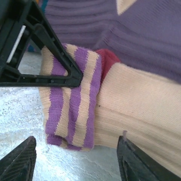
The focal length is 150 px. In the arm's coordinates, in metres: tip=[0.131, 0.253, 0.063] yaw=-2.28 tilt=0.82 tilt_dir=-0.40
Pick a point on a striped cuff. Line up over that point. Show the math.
Striped cuff: pixel (70, 109)
Going straight down, the gripper lands at: (89, 143)
Gap right in the picture ≈ -0.014 m
Gap up in the picture ≈ 0.029 m
Picture right, in the arm's axes = (cos(yaw), sin(yaw)) = (cos(-2.28), sin(-2.28)) = (-0.651, -0.759)
Picture up, in the arm's axes = (-sin(yaw), cos(yaw)) = (0.759, -0.651)
Move = gap right × picture right + gap up × picture up = -0.014 × (-0.651, -0.759) + 0.029 × (0.759, -0.651) = (0.031, -0.008) m
Goal = tip + move = (0.131, 0.253) + (0.031, -0.008) = (0.162, 0.245) m
Distance to move = √(0.031² + (-0.008)²) = 0.032 m
Lined up before the move (within 0.02 m)? 0.032 ≥ 0.02, so no
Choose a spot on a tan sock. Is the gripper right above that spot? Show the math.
Tan sock: pixel (143, 113)
Going straight down, the gripper lands at: (89, 143)
Gap right in the picture ≈ 0.047 m
Gap up in the picture ≈ 0.025 m
Picture right, in the arm's axes = (cos(yaw), sin(yaw)) = (cos(-2.28), sin(-2.28)) = (-0.651, -0.759)
Picture up, in the arm's axes = (-sin(yaw), cos(yaw)) = (0.759, -0.651)
Move = gap right × picture right + gap up × picture up = 0.047 × (-0.651, -0.759) + 0.025 × (0.759, -0.651) = (-0.012, -0.052) m
Goal = tip + move = (0.131, 0.253) + (-0.012, -0.052) = (0.119, 0.201) m
Distance to move = √((-0.012)² + (-0.052)²) = 0.053 m
Lined up (within 0.02 m)? 0.053 ≥ 0.02, so no
